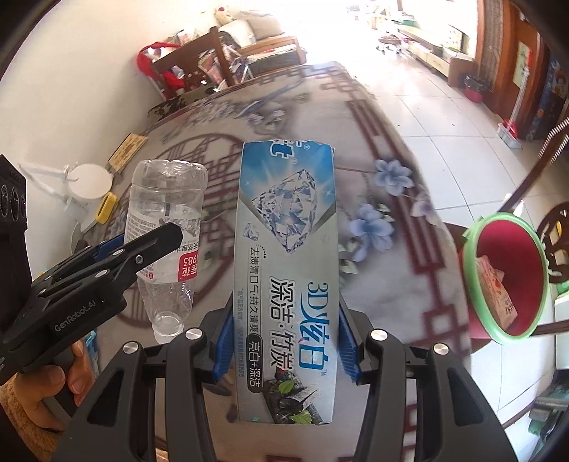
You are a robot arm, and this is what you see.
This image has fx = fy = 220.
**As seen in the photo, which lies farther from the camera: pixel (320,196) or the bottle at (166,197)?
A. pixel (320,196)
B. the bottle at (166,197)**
B

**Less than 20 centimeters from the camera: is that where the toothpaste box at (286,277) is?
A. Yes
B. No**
A

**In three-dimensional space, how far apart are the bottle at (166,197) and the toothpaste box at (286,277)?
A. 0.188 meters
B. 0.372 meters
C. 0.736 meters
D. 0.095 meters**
D

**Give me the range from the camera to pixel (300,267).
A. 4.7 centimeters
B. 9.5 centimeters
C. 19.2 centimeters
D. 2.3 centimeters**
B

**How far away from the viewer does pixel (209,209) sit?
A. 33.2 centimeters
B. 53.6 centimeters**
A

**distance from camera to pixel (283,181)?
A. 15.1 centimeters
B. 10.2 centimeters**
B

